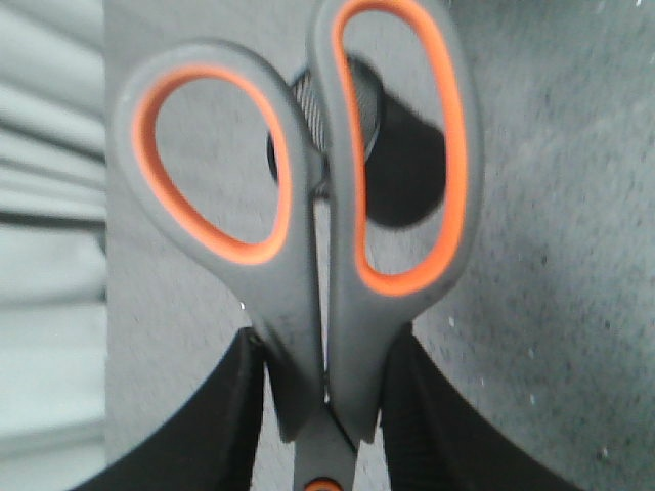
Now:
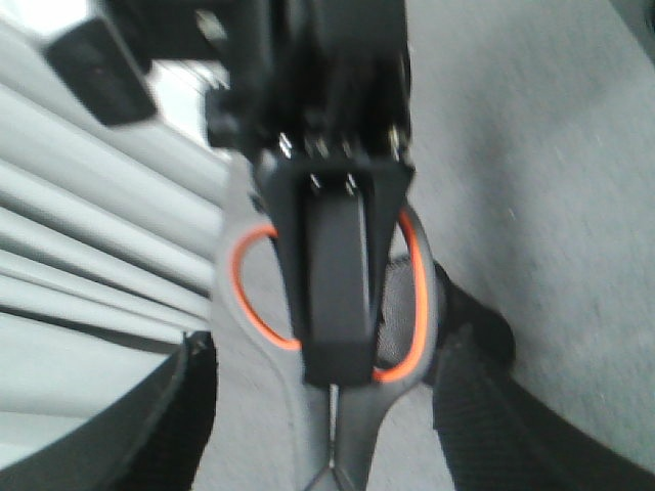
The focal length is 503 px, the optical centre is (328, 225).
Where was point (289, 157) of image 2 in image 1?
moved
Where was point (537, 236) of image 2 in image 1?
[476, 26]
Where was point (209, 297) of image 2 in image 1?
[106, 162]
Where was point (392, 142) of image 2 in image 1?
moved
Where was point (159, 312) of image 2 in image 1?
[45, 184]
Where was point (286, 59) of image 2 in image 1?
moved
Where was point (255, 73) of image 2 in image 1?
moved
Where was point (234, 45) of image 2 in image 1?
moved
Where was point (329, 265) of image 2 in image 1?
moved
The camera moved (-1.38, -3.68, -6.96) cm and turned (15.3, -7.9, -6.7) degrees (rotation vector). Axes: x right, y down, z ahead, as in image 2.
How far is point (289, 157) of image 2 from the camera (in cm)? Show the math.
Same point in image 1: it moved, so can't triangulate
Estimated depth ~ 15.5 cm
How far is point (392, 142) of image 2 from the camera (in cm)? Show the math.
Same point in image 1: it moved, so can't triangulate
Estimated depth ~ 15.8 cm
